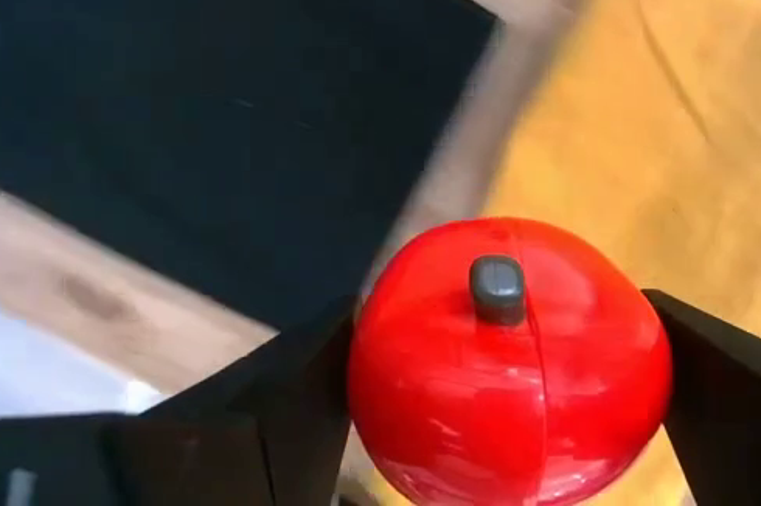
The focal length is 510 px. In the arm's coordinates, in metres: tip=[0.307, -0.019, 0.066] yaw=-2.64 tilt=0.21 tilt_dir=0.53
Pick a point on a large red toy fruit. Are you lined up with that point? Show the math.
Large red toy fruit: at (510, 357)
Going straight down, the gripper lands at: (506, 314)
Gap right in the picture ≈ 0.004 m
Gap up in the picture ≈ 0.011 m (as if seen from straight overhead; perspective puts the point's pixel below the landing spot)
Picture right, in the arm's axes = (cos(yaw), sin(yaw)) = (cos(-2.64), sin(-2.64)) = (-0.877, -0.481)
Picture up, in the arm's axes = (-sin(yaw), cos(yaw)) = (0.481, -0.877)
Move = gap right × picture right + gap up × picture up = 0.004 × (-0.877, -0.481) + 0.011 × (0.481, -0.877) = (0.002, -0.012) m
Goal = tip + move = (0.307, -0.019) + (0.002, -0.012) = (0.309, -0.031) m
Distance to move = √(0.002² + (-0.012)²) = 0.012 m
Lined up (within 0.02 m)? 0.012 < 0.02, so yes
